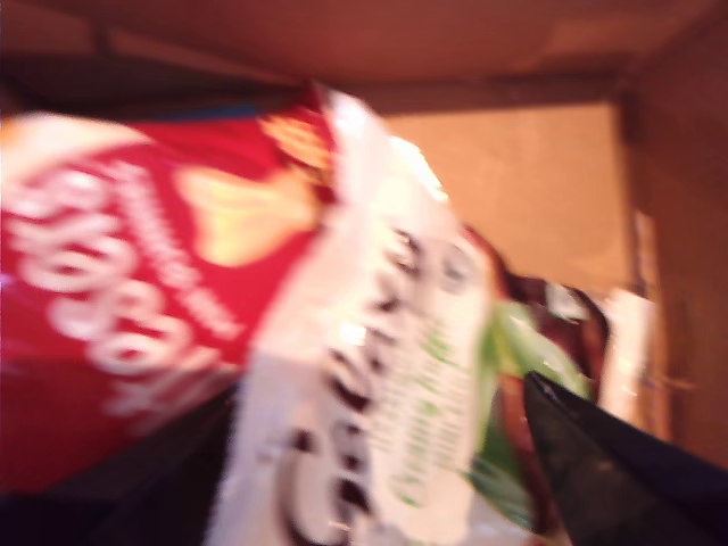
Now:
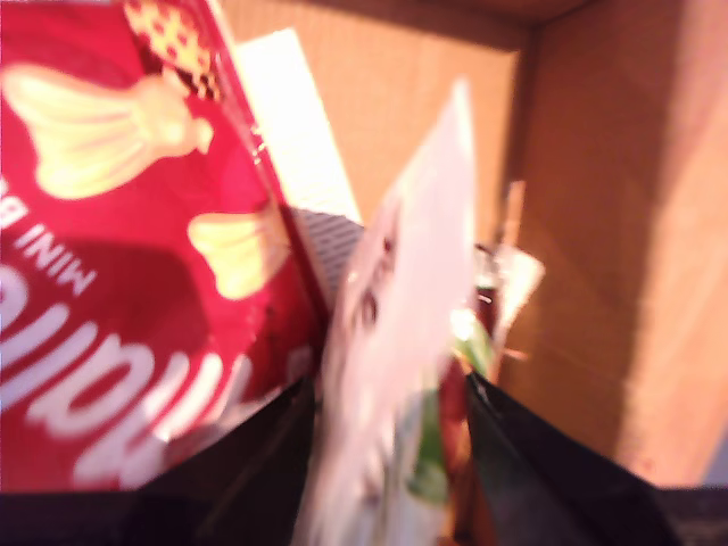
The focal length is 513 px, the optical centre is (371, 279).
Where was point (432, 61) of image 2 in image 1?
[531, 130]
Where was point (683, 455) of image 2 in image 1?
out of view
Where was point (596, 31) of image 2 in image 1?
[687, 63]
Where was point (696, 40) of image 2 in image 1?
out of view
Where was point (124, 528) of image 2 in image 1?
on the gripper
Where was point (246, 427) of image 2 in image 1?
on the gripper
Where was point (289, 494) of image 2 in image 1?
on the gripper
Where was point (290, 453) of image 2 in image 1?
on the gripper
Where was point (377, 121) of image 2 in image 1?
[491, 194]
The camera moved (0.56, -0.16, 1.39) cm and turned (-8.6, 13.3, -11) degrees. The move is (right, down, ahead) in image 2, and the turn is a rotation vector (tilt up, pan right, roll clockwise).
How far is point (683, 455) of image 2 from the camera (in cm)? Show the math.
Match in image 1: out of view, so can't triangulate
Depth ≈ 23.2 cm
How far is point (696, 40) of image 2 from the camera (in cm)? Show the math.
Match in image 1: out of view, so can't triangulate
Depth ≈ 12.2 cm
